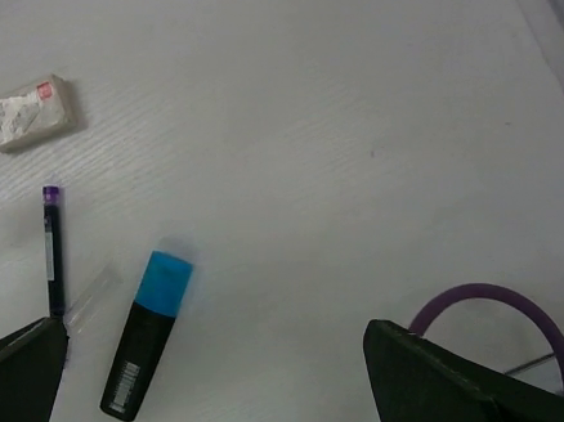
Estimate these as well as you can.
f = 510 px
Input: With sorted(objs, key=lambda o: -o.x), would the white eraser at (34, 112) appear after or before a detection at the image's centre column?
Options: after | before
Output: after
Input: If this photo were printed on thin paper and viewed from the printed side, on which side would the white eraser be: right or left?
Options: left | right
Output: left
